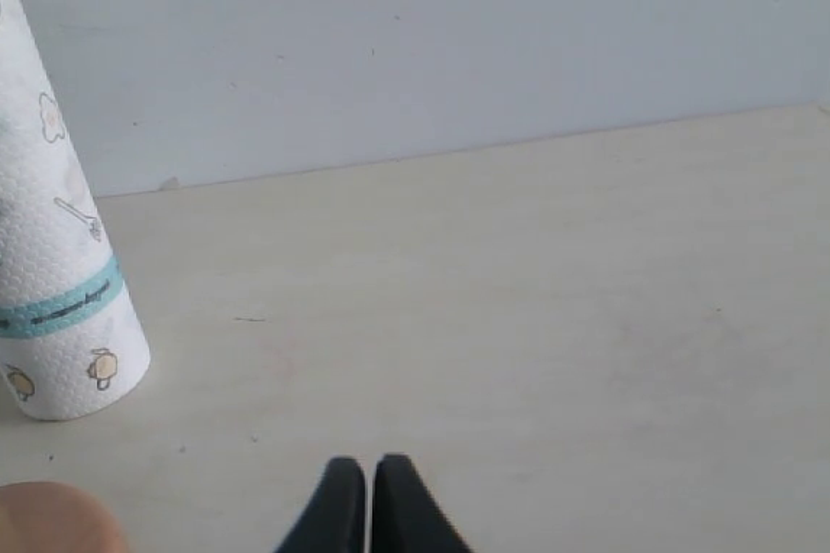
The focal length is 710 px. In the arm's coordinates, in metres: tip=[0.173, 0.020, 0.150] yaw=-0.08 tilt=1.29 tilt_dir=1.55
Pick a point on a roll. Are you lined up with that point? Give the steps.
Roll: at (22, 246)
Where the gripper would land, going straight down: below the image
Error right in the image ~ -0.193 m
Error up in the image ~ 0.241 m
Image right, in the arm's axes = (cos(yaw), sin(yaw)) = (cos(-0.08), sin(-0.08)) = (0.997, -0.080)
Image up, in the arm's axes = (-sin(yaw), cos(yaw)) = (0.080, 0.997)
Move = error right * image right + error up * image up = -0.193 * (0.997, -0.080) + 0.241 * (0.080, 0.997) = (-0.173, 0.256) m
Goal = tip + move = (0.173, 0.020) + (-0.173, 0.256) = (0.000, 0.276) m
Distance to move = sqrt((-0.173)**2 + 0.256**2) = 0.309 m
Lined up (within 0.02 m)? 0.309 >= 0.02, so no
